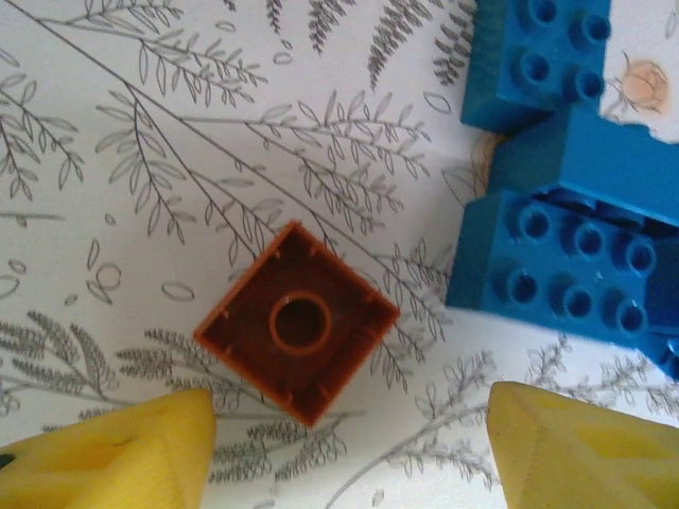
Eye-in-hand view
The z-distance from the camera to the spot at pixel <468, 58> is 126 mm.
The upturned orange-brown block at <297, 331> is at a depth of 99 mm.
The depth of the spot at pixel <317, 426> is 109 mm.
